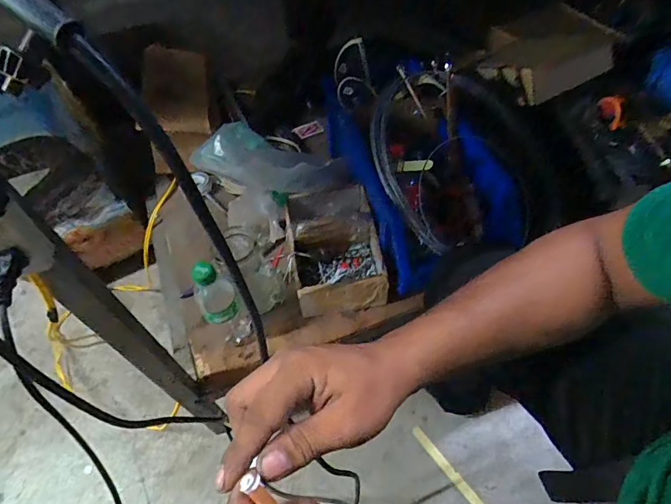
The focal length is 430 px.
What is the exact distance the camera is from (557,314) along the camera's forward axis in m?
0.362

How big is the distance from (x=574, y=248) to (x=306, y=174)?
477 millimetres

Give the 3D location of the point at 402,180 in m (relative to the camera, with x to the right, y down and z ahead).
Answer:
(0.112, -0.120, 0.728)

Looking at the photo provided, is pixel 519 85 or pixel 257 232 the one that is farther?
pixel 519 85

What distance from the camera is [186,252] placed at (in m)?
0.832

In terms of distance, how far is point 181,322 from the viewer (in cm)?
76.9

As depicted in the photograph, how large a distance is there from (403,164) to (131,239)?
657mm

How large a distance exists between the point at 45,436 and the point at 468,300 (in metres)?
0.922

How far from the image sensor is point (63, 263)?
375 millimetres

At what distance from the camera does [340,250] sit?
79.9 cm

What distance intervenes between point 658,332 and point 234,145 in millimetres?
608

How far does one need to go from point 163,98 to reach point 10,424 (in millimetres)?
750

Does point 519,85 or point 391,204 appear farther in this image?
point 519,85

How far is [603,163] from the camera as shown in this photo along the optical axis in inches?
36.80

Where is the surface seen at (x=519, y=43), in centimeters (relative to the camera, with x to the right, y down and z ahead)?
(52.0, -58.9, 122.8)

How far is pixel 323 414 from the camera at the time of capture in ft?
0.872

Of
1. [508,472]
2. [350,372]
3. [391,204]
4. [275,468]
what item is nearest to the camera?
[275,468]

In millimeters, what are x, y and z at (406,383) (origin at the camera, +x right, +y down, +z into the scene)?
(49, 90, 298)

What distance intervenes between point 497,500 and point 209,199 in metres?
0.797

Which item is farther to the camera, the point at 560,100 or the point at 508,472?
the point at 560,100

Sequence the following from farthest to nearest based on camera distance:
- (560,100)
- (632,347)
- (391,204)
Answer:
1. (560,100)
2. (391,204)
3. (632,347)

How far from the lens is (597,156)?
3.081 feet

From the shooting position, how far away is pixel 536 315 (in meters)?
0.358
